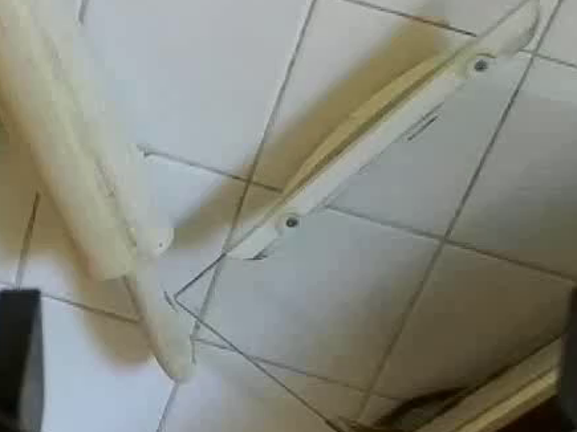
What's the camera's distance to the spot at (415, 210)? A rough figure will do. Roughly 552mm.
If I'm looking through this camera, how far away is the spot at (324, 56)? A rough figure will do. Roughly 508mm.
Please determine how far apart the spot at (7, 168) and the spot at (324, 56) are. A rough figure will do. Roughly 188mm.
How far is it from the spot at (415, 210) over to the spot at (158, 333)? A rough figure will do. Roughly 157mm.
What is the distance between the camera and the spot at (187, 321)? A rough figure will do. Roughly 591mm.
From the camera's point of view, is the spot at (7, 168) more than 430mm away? Yep.
